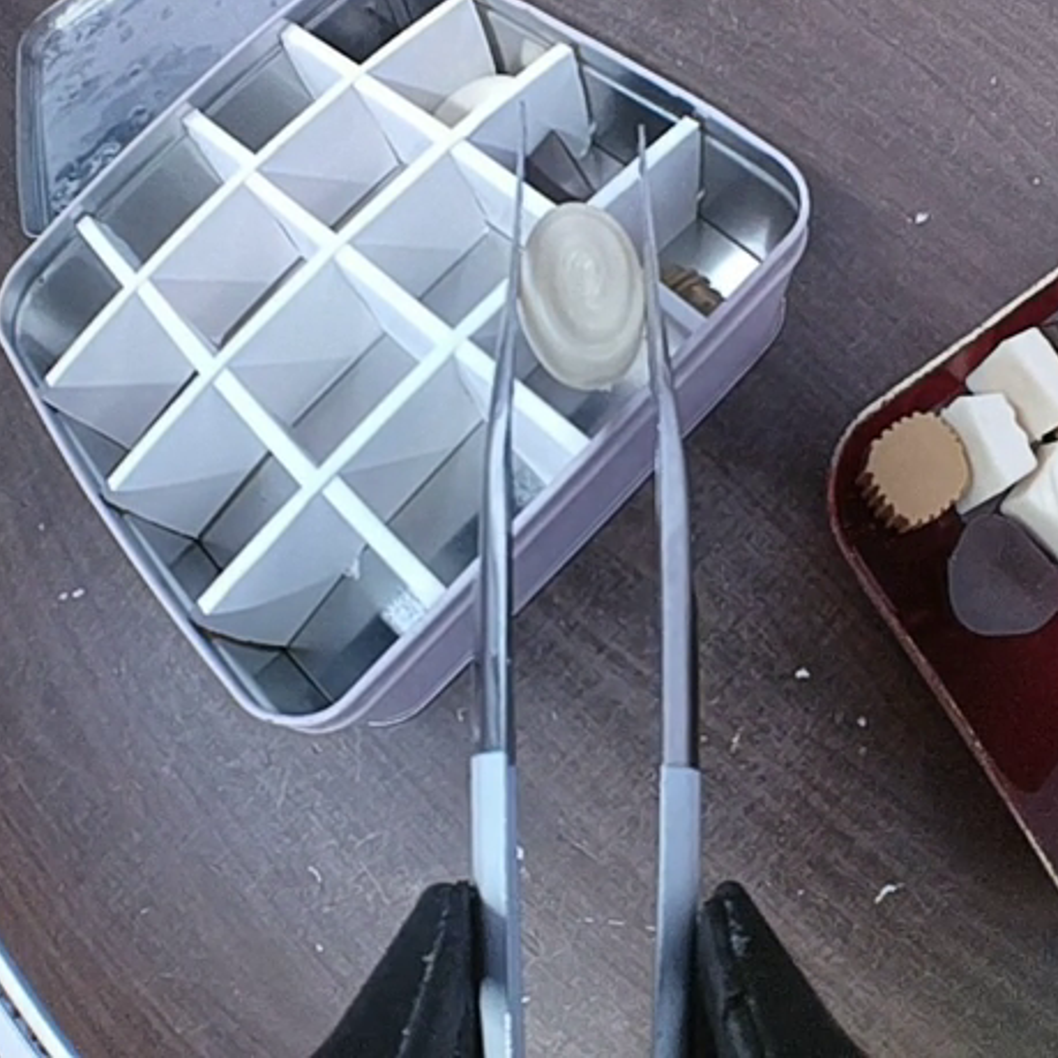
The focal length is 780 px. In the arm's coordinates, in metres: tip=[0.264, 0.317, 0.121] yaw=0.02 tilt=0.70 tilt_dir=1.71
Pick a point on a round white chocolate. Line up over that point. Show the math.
Round white chocolate: pixel (579, 263)
Where the gripper would land: (628, 815)
Error right in the picture ≈ -0.002 m
Error up in the picture ≈ 0.110 m
Picture right, in the arm's axes = (cos(yaw), sin(yaw)) = (cos(0.02), sin(0.02)) = (1.000, 0.020)
Picture up, in the arm's axes = (-sin(yaw), cos(yaw)) = (-0.020, 1.000)
Move = error right × picture right + error up × picture up = -0.002 × (1.000, 0.020) + 0.110 × (-0.020, 1.000) = (-0.004, 0.110) m
Goal = tip + move = (0.264, 0.317) + (-0.004, 0.110) = (0.260, 0.427) m
Length of the move = √((-0.004)² + 0.110²) = 0.110 m
Lined up to begin with (within 0.02 m)? 0.110 ≥ 0.02, so no
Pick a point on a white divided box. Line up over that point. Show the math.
White divided box: pixel (268, 319)
Where the gripper would land: (628, 815)
Error right in the picture ≈ -0.085 m
Error up in the picture ≈ 0.123 m
Picture right, in the arm's axes = (cos(yaw), sin(yaw)) = (cos(0.02), sin(0.02)) = (1.000, 0.020)
Picture up, in the arm's axes = (-sin(yaw), cos(yaw)) = (-0.020, 1.000)
Move = error right × picture right + error up × picture up = -0.085 × (1.000, 0.020) + 0.123 × (-0.020, 1.000) = (-0.087, 0.121) m
Goal = tip + move = (0.264, 0.317) + (-0.087, 0.121) = (0.177, 0.438) m
Length of the move = √((-0.087)² + 0.121²) = 0.149 m
Lined up to begin with (within 0.02 m)? 0.149 ≥ 0.02, so no
